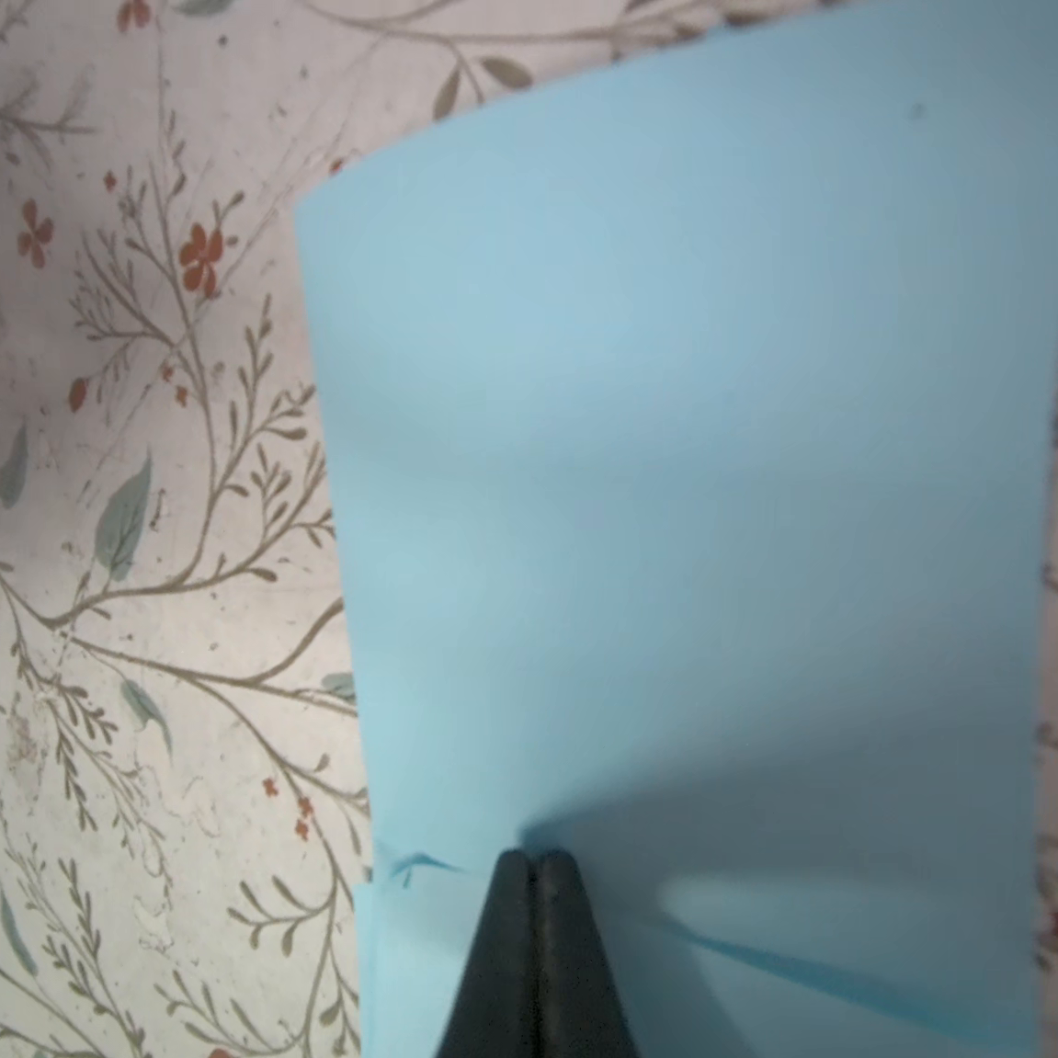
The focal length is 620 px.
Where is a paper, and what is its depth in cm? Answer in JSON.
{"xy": [688, 301], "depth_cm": 7.8}
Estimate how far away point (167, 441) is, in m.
0.128
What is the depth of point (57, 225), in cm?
13.7
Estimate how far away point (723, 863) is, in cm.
8.5
